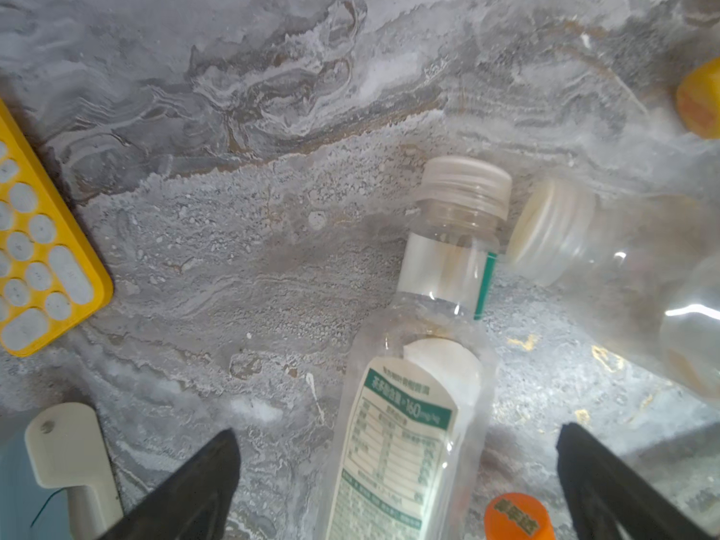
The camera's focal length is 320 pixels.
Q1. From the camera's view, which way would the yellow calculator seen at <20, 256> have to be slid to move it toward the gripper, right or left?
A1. right

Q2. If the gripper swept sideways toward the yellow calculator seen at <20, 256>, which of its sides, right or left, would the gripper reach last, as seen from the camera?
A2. left

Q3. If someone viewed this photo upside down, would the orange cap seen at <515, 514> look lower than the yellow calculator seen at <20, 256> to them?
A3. no

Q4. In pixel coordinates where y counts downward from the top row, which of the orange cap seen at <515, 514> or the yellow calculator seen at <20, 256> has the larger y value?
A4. the orange cap

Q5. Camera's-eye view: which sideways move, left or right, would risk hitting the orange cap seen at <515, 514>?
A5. right

